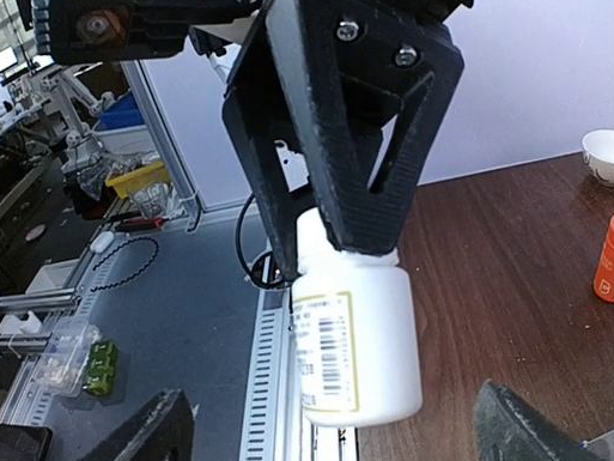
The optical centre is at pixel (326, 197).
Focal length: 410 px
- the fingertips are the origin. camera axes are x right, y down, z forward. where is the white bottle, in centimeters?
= 0.4, -3.0, 0.2
